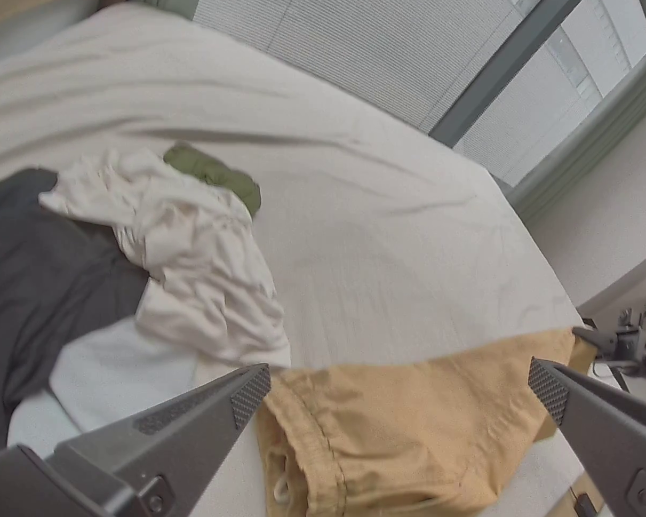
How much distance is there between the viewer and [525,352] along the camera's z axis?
30.6 centimetres

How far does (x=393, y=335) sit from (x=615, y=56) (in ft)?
6.768

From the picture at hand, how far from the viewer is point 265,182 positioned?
500 mm

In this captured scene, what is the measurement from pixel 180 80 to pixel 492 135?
5.040 ft

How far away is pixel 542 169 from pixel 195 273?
195.9 centimetres

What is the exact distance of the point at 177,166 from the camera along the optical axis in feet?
1.326

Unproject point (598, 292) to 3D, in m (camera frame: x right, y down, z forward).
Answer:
(1.794, 0.291, 1.256)

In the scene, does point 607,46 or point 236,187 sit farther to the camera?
point 607,46

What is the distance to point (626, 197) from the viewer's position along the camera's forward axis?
108.0 cm

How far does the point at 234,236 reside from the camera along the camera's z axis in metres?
0.338

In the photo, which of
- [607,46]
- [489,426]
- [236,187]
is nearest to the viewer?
[489,426]

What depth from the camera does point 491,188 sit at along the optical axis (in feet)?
4.035

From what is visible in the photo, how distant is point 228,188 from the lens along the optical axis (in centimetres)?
40.4

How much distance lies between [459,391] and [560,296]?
0.917 m

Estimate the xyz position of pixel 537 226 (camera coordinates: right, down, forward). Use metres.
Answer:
(1.613, -0.217, 1.681)

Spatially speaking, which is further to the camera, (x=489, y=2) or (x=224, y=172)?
(x=489, y=2)

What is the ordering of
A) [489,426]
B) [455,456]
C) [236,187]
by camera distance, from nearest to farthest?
1. [455,456]
2. [489,426]
3. [236,187]

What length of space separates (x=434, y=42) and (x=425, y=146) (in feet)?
1.740

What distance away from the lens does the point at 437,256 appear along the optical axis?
60.3cm

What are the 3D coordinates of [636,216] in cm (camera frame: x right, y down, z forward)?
(197.1, -21.8, 102.7)

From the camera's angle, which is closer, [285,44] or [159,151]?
[159,151]

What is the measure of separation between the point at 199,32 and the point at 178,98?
521 mm

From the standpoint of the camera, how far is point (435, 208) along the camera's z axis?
74.7 centimetres
